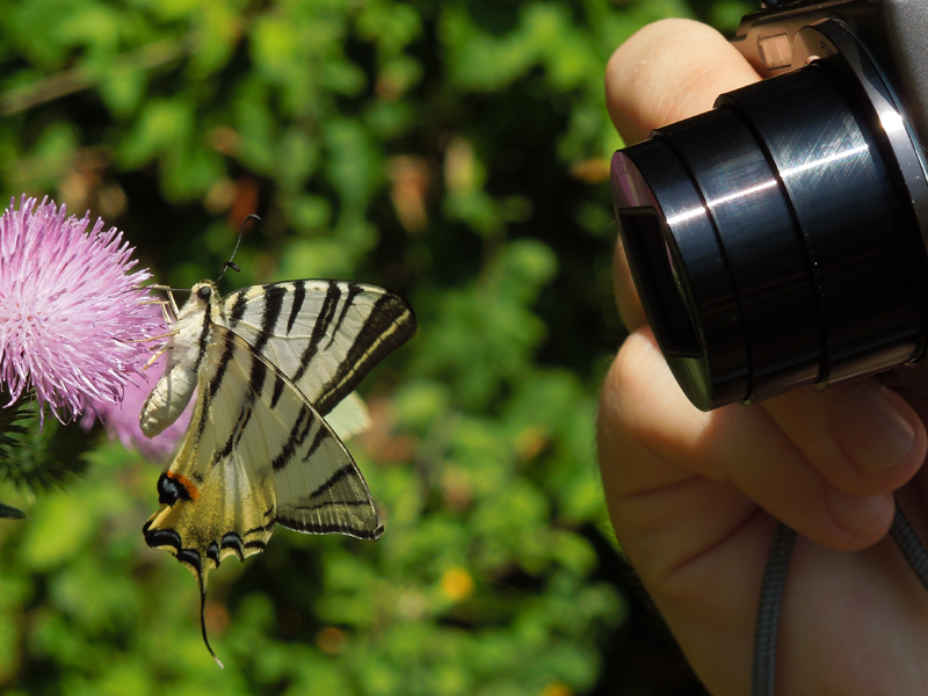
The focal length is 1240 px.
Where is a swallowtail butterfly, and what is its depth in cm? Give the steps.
Location: (266, 415)
Opposite edges: (203, 638), (328, 283)
Size in pixels = sqrt((328 - 203)^2 + (638 - 283)^2) = 376 px
Real size ≈ 5.5 cm
Depth = focal length * real size / size in pixels = 1240 * 5.5 / 376 = 18.1 cm
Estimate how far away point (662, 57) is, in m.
0.198
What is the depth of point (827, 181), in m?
0.147
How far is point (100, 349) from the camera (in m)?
0.161
